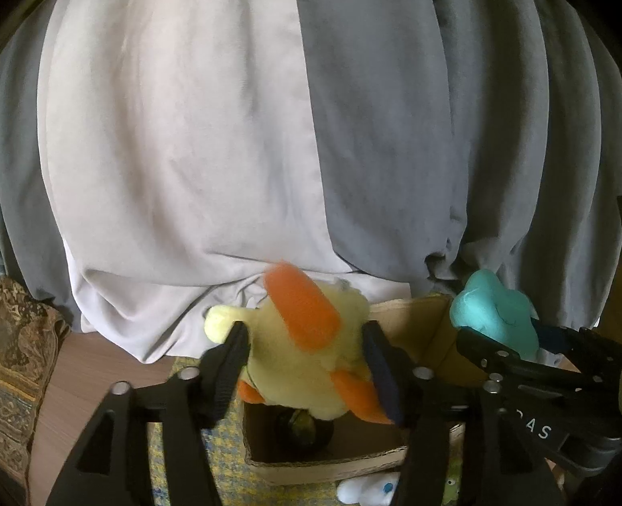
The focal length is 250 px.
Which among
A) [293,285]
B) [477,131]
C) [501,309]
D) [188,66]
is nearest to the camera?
[293,285]

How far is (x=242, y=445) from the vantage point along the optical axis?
0.120m

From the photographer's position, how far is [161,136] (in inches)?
9.49

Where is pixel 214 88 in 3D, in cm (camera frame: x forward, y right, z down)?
(20.5, -10.1, -17.6)

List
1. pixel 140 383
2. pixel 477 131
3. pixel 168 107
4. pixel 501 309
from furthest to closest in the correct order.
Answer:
1. pixel 477 131
2. pixel 140 383
3. pixel 168 107
4. pixel 501 309

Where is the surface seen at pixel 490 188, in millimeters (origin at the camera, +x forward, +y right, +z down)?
(293, 272, -100)

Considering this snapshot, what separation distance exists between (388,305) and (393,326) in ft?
0.109

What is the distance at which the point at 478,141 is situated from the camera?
32.2cm

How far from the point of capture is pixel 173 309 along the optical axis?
0.330 m

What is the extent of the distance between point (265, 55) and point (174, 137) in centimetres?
15.6

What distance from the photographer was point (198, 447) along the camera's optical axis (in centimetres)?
4.2

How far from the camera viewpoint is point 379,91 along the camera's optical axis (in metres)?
0.237

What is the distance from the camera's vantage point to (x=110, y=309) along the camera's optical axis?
270mm

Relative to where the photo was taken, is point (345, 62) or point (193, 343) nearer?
point (345, 62)

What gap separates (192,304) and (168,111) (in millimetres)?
289

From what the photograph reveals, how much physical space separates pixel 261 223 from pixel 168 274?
146mm

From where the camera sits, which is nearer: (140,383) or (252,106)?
(252,106)

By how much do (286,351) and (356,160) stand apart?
27.7 cm

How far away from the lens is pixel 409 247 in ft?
1.153

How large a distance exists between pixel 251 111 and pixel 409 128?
180 mm

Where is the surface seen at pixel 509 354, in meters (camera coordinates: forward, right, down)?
(0.090, 0.105, 0.052)

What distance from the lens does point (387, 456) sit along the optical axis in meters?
0.117

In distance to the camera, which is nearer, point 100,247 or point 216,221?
point 100,247
